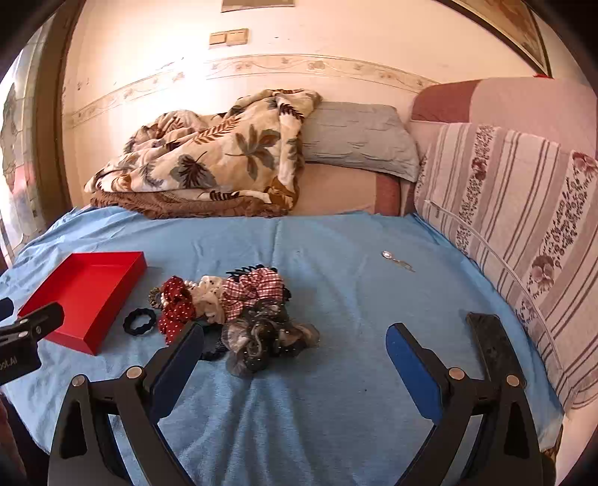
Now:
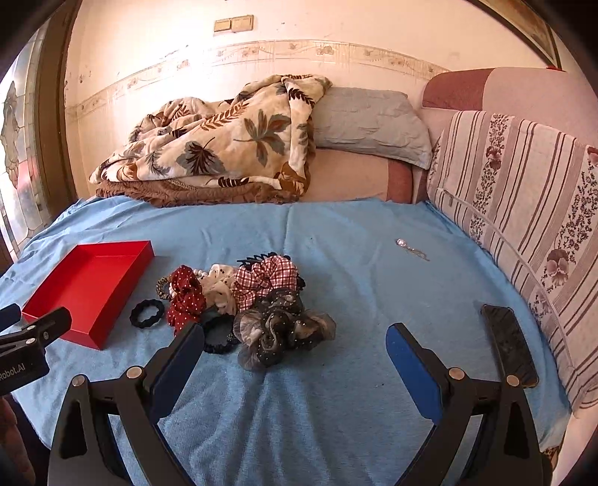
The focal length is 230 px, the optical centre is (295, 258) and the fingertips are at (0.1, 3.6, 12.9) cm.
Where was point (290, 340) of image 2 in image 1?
[274, 347]
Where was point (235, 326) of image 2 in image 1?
[223, 335]
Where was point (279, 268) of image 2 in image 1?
[265, 280]
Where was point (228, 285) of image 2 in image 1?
[217, 295]
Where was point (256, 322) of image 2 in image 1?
[242, 330]
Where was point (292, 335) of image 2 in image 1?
[276, 342]
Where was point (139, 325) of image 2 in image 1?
[132, 332]
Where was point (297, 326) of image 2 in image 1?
[281, 334]
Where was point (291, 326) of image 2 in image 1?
[275, 334]
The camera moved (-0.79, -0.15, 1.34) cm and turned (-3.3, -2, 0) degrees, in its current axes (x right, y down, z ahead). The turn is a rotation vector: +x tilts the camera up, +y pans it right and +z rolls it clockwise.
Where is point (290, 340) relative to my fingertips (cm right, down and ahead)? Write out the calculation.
Match in image 1: (274, 347)
Lens distortion: small
With the camera's turn undone = (274, 347) rotated by (3.3, 2, 0) degrees = (282, 332)
Shift in x = 282 - 290 = -8 px, too small to triangulate
Estimated depth: about 20.9 cm
Right of the camera: about -0.5 cm
Down from the camera: about 7.9 cm
From the fingertips = (right, down, depth) - fingertips = (-0.5, 7.9, 20.9) - (0.1, 3.6, 12.9) = (-0.6, 4.3, 8.0) cm
Between the fingers? no
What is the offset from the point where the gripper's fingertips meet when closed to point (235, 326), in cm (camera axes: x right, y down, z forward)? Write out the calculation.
Match in image 1: (223, 335)
Lens distortion: small
With the camera's turn undone = (223, 335) rotated by (3.3, 2, 0) degrees = (233, 320)
Shift in y = 320 - 326 = -6 px, too small to triangulate
Estimated depth: about 24.4 cm
Right of the camera: about -6.7 cm
Down from the camera: about 7.7 cm
From the fingertips = (right, down, depth) - fingertips = (-6.7, 7.7, 24.4) - (0.1, 3.6, 12.9) = (-6.8, 4.1, 11.5) cm
Between the fingers? no
